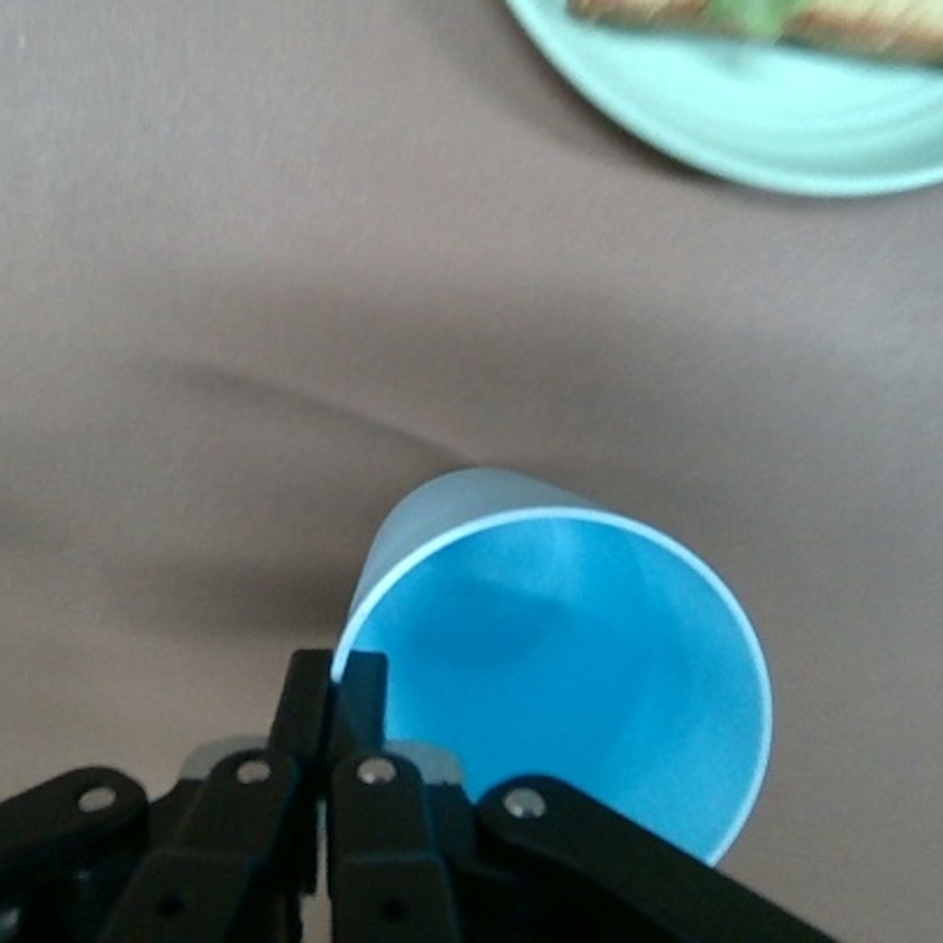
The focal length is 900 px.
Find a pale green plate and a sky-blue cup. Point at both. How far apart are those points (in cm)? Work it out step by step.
Pale green plate: pixel (768, 116), depth ~ 22.8 cm
Sky-blue cup: pixel (562, 643), depth ~ 21.8 cm
Gap in the image plane ~ 14.3 cm
Depth gap = 22.8 - 21.8 = 1.0 cm
Distance = sqrt(gap in the image plane**2 + depth gap**2) = sqrt(14.3**2 + 1.0**2) = 14.3 cm
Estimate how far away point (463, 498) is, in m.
0.179
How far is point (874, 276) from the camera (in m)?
0.246
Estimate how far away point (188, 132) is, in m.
0.227
